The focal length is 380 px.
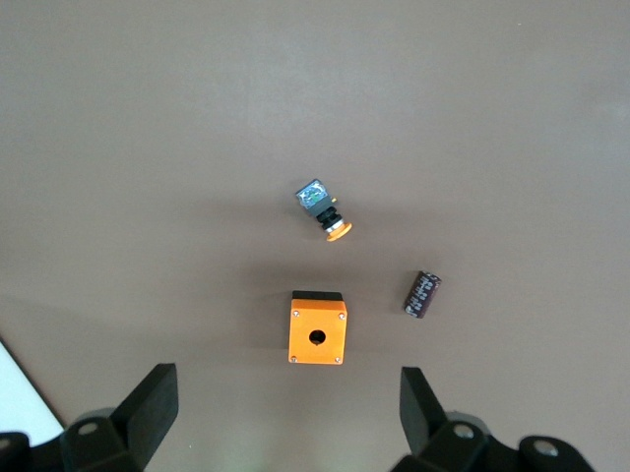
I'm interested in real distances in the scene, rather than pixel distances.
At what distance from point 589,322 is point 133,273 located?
0.680 meters

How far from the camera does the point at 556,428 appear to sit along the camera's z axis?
624mm

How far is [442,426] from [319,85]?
446 mm

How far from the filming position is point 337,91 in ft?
1.583

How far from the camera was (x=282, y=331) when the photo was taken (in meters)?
0.562

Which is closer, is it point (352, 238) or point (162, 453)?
point (352, 238)

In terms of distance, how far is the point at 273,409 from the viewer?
59.5cm

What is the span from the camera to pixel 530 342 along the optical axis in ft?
1.910

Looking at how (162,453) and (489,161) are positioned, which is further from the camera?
(162,453)

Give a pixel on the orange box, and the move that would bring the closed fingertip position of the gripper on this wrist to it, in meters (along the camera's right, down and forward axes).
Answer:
(317, 326), offset (0.011, 0.056, 0.330)

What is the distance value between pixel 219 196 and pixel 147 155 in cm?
10.5

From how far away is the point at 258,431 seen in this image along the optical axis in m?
0.604

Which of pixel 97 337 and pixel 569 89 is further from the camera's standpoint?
pixel 97 337

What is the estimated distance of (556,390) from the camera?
0.606 metres

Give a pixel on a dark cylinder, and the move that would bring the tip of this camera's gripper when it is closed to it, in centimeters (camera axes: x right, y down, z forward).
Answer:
(423, 294), offset (15.8, 1.9, 36.3)

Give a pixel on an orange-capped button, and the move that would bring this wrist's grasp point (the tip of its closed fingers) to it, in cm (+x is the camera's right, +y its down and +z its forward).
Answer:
[325, 211], offset (2.1, -9.3, 33.1)

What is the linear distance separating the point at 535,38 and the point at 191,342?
620 mm

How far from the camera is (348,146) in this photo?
1.638 ft

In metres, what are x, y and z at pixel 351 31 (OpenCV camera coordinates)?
(0.042, -0.253, 0.466)

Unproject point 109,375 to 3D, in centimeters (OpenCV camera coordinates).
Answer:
(-31.3, 20.8, 57.0)
